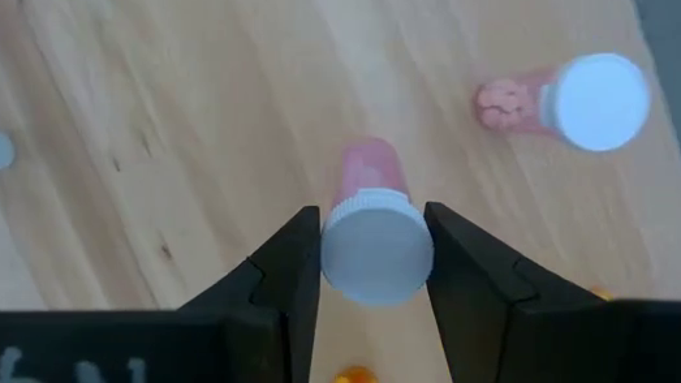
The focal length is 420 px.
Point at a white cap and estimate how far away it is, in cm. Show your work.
Position in the image: (378, 246)
Opposite edges: (377, 188), (377, 305)
Size in the image = 305 - 188 = 117 px
True size ≈ 2.6 cm
Distance from the camera = focal length * true size / size in the image = 420 * 2.6 / 117 = 9.3 cm
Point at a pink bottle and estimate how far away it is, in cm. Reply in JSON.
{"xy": [580, 102], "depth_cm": 11.2}
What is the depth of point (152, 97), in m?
0.309
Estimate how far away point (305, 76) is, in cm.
16.9
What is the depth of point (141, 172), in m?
0.315
